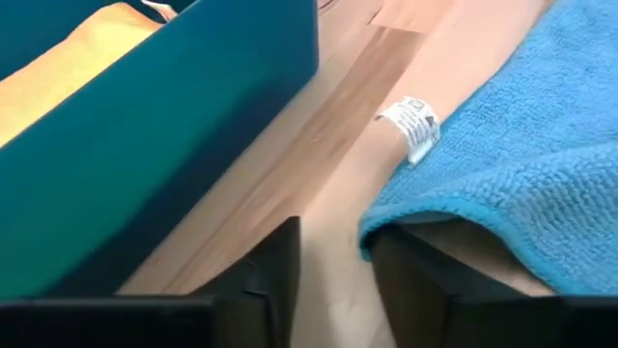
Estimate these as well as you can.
Q1. please estimate depth for the spot at (560, 226)
A1. about 0.09 metres

Q2. please estimate depth for the spot at (177, 237)
A2. about 0.13 metres

Q3. please estimate depth for the spot at (229, 171)
A3. about 0.14 metres

